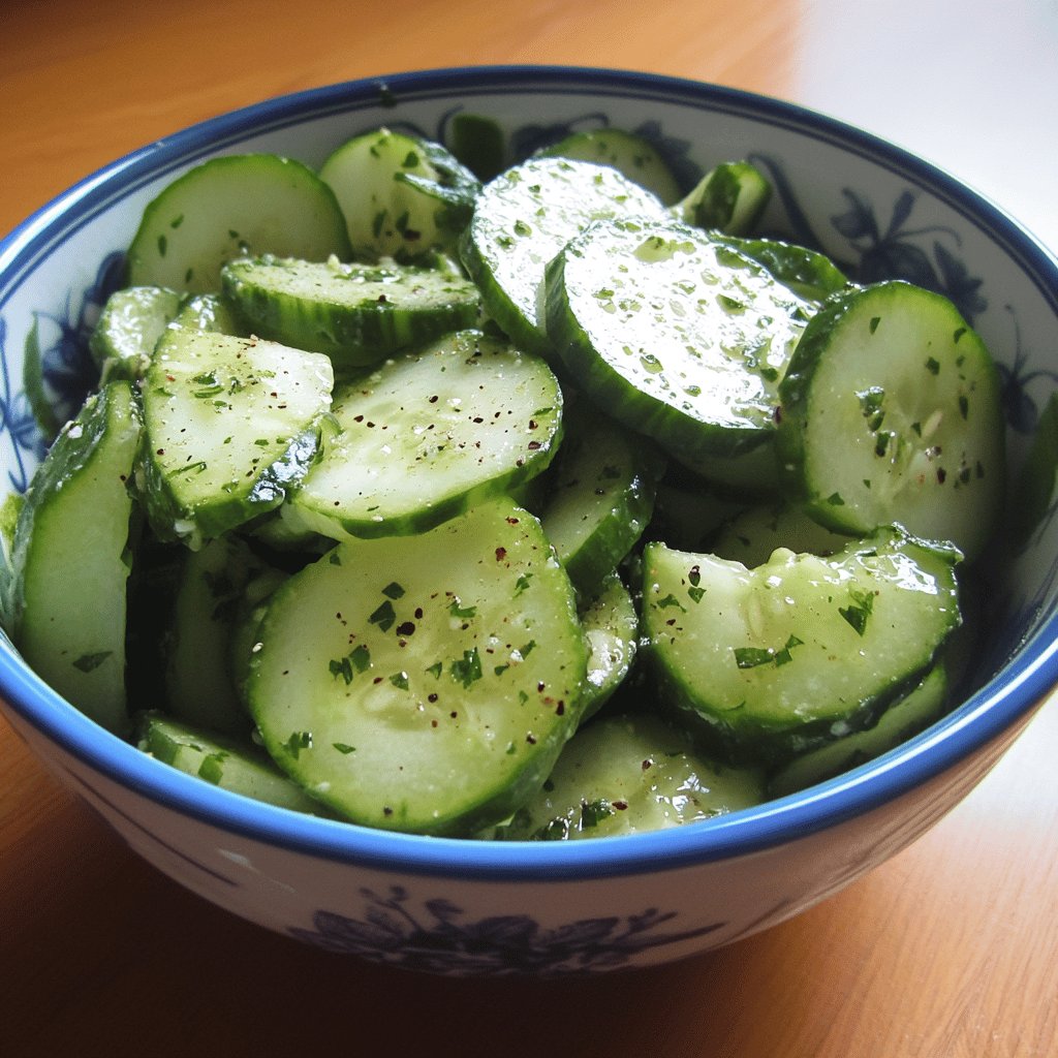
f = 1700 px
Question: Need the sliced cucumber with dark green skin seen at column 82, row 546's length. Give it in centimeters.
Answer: 4.2 cm

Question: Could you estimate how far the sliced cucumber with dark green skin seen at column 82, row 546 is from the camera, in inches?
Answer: 9.2 in

